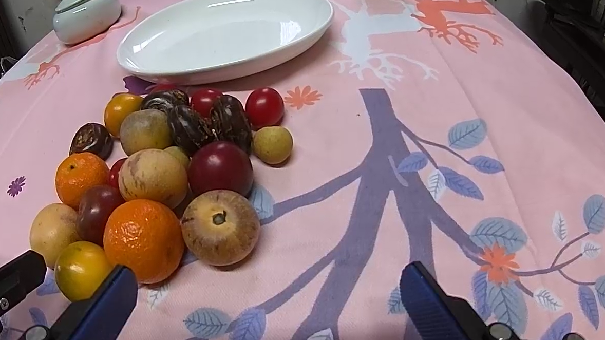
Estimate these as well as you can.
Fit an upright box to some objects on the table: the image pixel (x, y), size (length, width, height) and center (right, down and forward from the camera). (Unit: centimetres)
- round brown fruit: [222, 227]; [3.9, 3.2, 3.1]; [-4.2, 3.5, 16.4] cm

